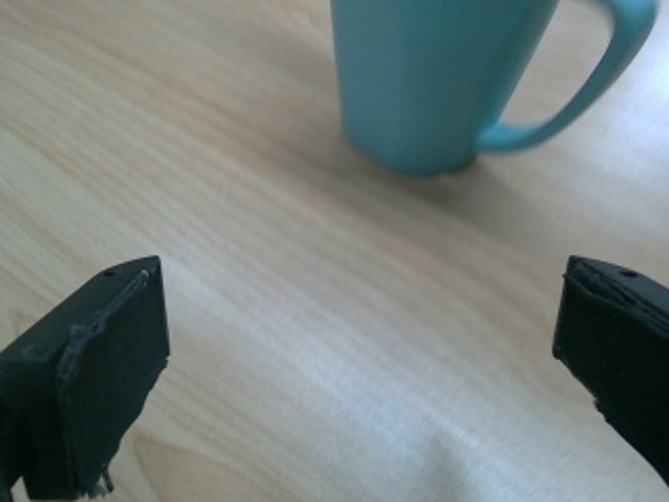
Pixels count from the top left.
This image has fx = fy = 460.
(1) Estimate depth: the spot at <327, 421>. Use millimeters.
Solution: about 148mm
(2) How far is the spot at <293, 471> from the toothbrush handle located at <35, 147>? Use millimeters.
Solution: not found
(3) depth from camera for the mug located at <444, 72>
Use millimeters.
Solution: about 170mm
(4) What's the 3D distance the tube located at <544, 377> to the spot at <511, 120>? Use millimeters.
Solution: tube not found
